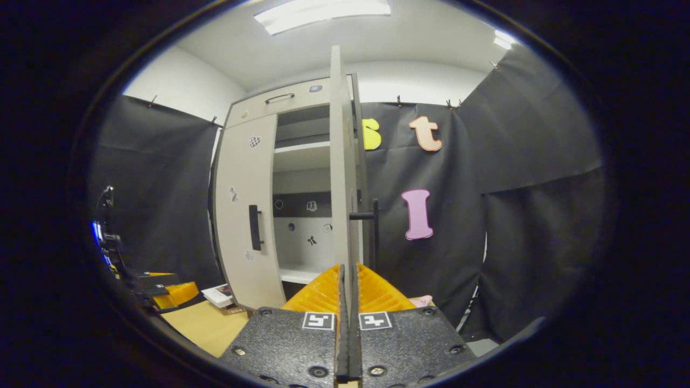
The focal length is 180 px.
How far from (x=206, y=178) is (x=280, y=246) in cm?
86.8

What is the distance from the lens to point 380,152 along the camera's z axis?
0.907 metres

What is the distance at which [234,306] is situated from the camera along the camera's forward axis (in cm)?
51.1

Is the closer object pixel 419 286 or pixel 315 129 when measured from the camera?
pixel 315 129

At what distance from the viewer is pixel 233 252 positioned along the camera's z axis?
0.439 metres

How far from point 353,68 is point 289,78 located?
0.686 meters

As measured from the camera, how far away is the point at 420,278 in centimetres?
79.3

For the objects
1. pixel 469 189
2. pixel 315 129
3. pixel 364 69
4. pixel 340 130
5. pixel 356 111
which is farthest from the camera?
pixel 364 69

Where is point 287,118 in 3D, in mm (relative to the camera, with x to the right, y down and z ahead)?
(-193, -297, 487)

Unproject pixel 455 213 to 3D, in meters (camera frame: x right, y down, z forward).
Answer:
(0.582, 0.090, 0.786)

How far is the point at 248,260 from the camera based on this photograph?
430mm

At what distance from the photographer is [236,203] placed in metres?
0.441

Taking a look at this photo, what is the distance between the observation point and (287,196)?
0.699 meters

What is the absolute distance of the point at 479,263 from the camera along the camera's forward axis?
70.2 cm

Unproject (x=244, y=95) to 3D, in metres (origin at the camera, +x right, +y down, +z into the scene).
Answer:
(-1.079, -1.243, 1.277)

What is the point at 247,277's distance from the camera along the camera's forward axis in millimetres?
432

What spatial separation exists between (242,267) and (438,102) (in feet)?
4.708

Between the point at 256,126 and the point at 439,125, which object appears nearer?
the point at 256,126

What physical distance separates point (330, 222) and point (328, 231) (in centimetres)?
4.2

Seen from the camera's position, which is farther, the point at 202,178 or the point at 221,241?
the point at 202,178

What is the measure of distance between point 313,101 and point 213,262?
1347 mm

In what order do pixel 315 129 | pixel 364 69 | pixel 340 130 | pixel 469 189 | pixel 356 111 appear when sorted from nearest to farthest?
pixel 340 130 → pixel 356 111 → pixel 315 129 → pixel 469 189 → pixel 364 69

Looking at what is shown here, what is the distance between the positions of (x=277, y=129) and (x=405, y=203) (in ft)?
2.312
